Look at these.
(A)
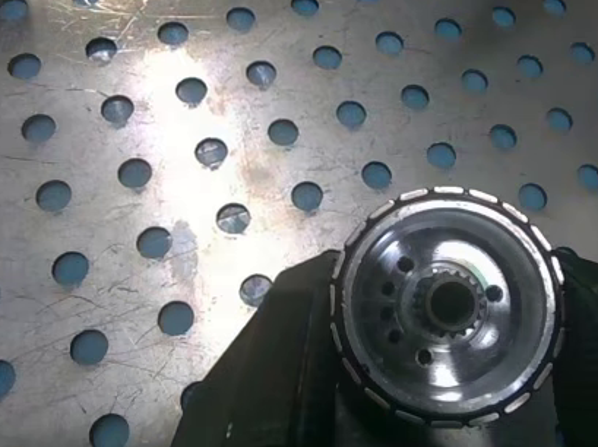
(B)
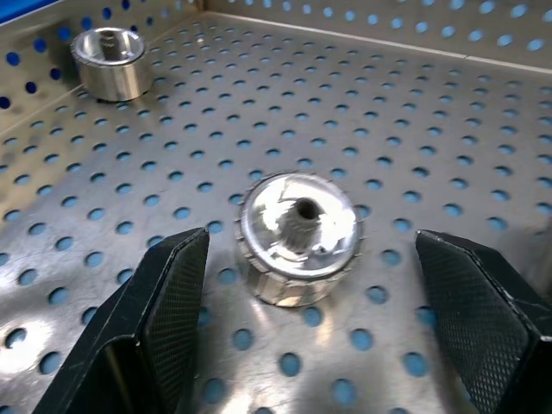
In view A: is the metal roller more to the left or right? right
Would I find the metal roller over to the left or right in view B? left
